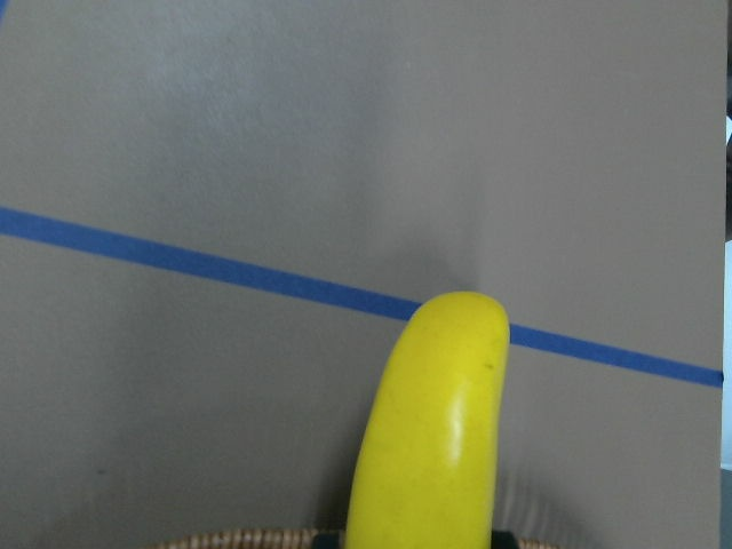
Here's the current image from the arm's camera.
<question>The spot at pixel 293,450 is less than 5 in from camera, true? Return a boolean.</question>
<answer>False</answer>
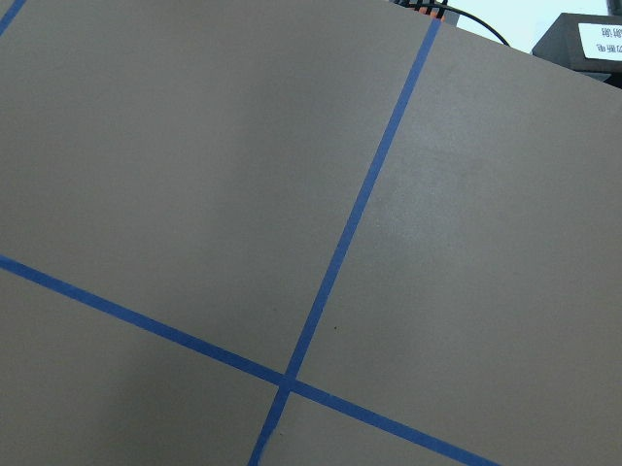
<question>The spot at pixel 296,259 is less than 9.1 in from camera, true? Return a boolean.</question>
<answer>False</answer>
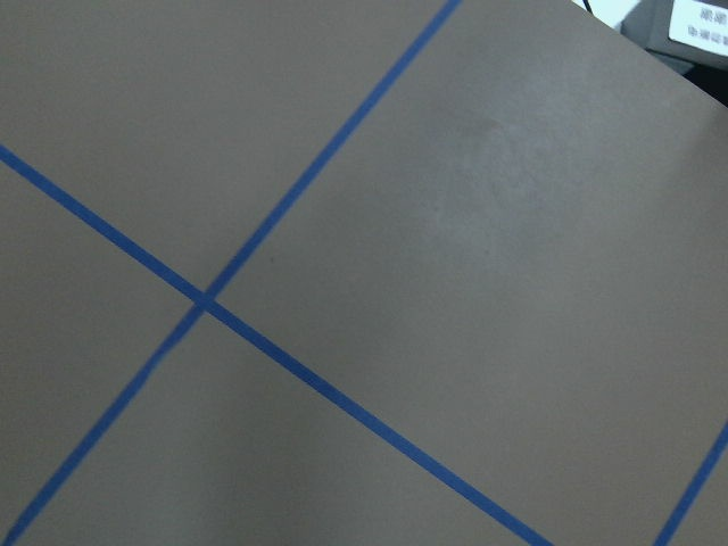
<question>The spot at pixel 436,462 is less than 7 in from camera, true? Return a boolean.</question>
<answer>False</answer>
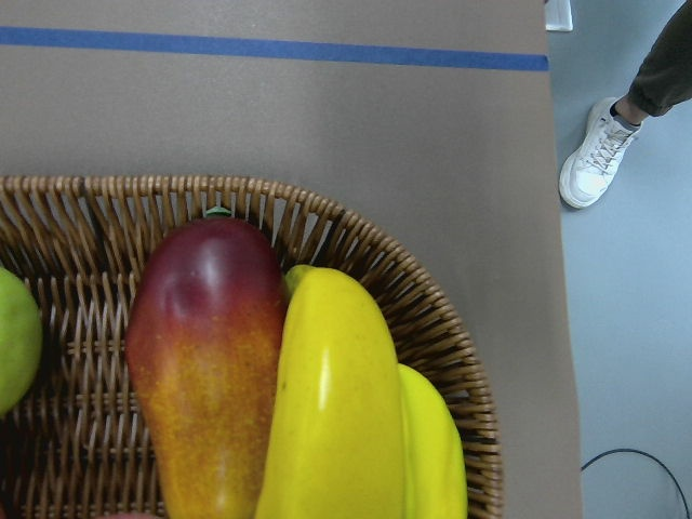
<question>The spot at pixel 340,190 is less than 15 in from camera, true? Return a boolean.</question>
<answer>True</answer>
